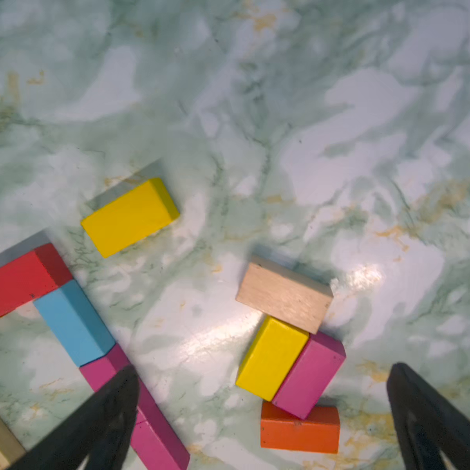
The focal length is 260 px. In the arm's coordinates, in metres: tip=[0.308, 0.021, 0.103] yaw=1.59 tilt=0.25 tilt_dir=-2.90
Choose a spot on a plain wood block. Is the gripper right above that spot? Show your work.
Plain wood block: pixel (277, 291)
Going straight down, the gripper lands at: (265, 283)
Error right in the image ≈ 0.008 m
Error up in the image ≈ -0.005 m
Image right, in the arm's axes = (cos(yaw), sin(yaw)) = (cos(1.59), sin(1.59)) = (-0.019, 1.000)
Image up, in the arm's axes = (-sin(yaw), cos(yaw)) = (-1.000, -0.019)
Move = error right × image right + error up × image up = 0.008 × (-0.019, 1.000) + (-0.005) × (-1.000, -0.019) = (0.005, 0.008) m
Target = tip + move = (0.308, 0.021) + (0.005, 0.008) = (0.313, 0.029) m
Length of the move = √(0.005² + 0.008²) = 0.009 m
Lined up (within 0.02 m)? 0.009 < 0.02, so yes
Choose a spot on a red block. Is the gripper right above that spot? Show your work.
Red block: pixel (37, 273)
Going straight down, the gripper lands at: (265, 283)
Error right in the image ≈ -0.162 m
Error up in the image ≈ 0.002 m
Image right, in the arm's axes = (cos(yaw), sin(yaw)) = (cos(1.59), sin(1.59)) = (-0.019, 1.000)
Image up, in the arm's axes = (-sin(yaw), cos(yaw)) = (-1.000, -0.019)
Move = error right × image right + error up × image up = -0.162 × (-0.019, 1.000) + 0.002 × (-1.000, -0.019) = (0.001, -0.162) m
Target = tip + move = (0.308, 0.021) + (0.001, -0.162) = (0.309, -0.141) m
Length of the move = √(0.001² + (-0.162)²) = 0.162 m
Lined up (within 0.02 m)? 0.162 ≥ 0.02, so no
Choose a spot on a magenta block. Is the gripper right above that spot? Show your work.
Magenta block: pixel (322, 358)
Going straight down, the gripper lands at: (265, 283)
Error right in the image ≈ 0.040 m
Error up in the image ≈ -0.052 m
Image right, in the arm's axes = (cos(yaw), sin(yaw)) = (cos(1.59), sin(1.59)) = (-0.019, 1.000)
Image up, in the arm's axes = (-sin(yaw), cos(yaw)) = (-1.000, -0.019)
Move = error right × image right + error up × image up = 0.040 × (-0.019, 1.000) + (-0.052) × (-1.000, -0.019) = (0.051, 0.041) m
Target = tip + move = (0.308, 0.021) + (0.051, 0.041) = (0.359, 0.062) m
Length of the move = √(0.051² + 0.041²) = 0.065 m
Lined up (within 0.02 m)? 0.065 ≥ 0.02, so no
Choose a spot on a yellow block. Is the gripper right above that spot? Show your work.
Yellow block: pixel (144, 211)
Going straight down, the gripper lands at: (265, 283)
Error right in the image ≈ -0.078 m
Error up in the image ≈ 0.045 m
Image right, in the arm's axes = (cos(yaw), sin(yaw)) = (cos(1.59), sin(1.59)) = (-0.019, 1.000)
Image up, in the arm's axes = (-sin(yaw), cos(yaw)) = (-1.000, -0.019)
Move = error right × image right + error up × image up = -0.078 × (-0.019, 1.000) + 0.045 × (-1.000, -0.019) = (-0.044, -0.079) m
Target = tip + move = (0.308, 0.021) + (-0.044, -0.079) = (0.264, -0.058) m
Length of the move = √((-0.044)² + (-0.079)²) = 0.090 m
Lined up (within 0.02 m)? 0.090 ≥ 0.02, so no
